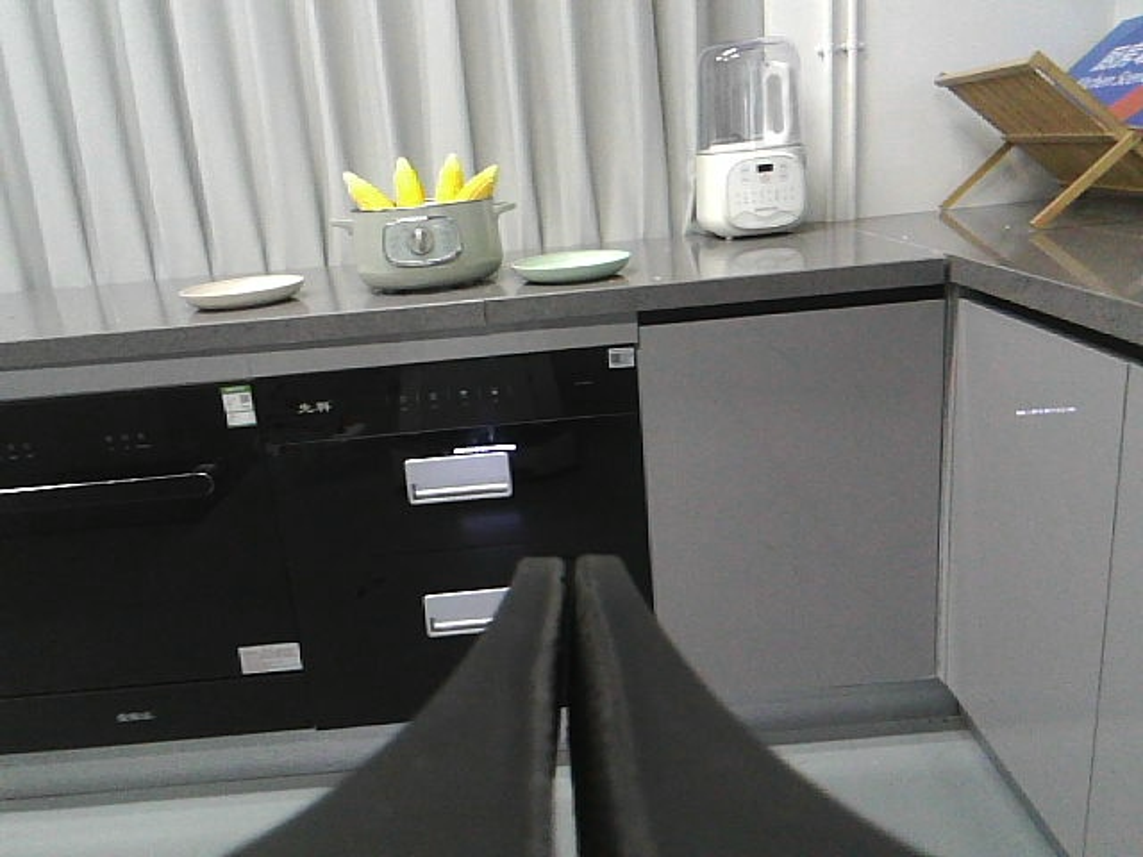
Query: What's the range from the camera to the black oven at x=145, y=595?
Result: About 143 cm.
